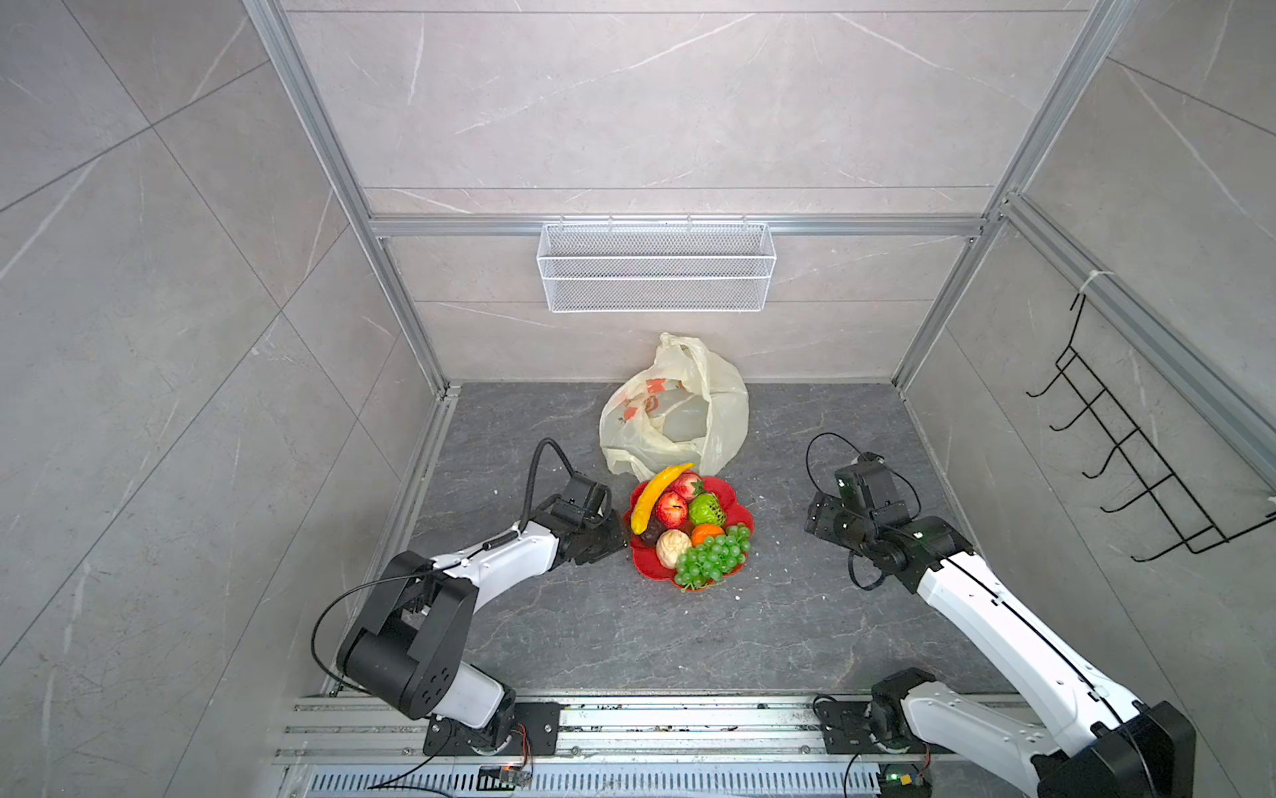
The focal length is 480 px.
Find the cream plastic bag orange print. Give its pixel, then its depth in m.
(688, 407), 1.172 m
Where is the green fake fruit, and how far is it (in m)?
(706, 509), 0.926 m
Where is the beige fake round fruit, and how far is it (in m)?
(669, 546), 0.875 m
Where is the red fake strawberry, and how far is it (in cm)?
(689, 485), 94.6 cm
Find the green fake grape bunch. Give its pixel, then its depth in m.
(710, 562), 0.829 m
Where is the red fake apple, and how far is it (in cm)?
(672, 511), 92.7 cm
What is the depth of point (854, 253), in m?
0.998
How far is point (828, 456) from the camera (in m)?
1.087
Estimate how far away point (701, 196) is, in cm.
90.1
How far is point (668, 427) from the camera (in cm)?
113.4
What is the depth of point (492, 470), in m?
1.064
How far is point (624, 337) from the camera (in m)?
1.162
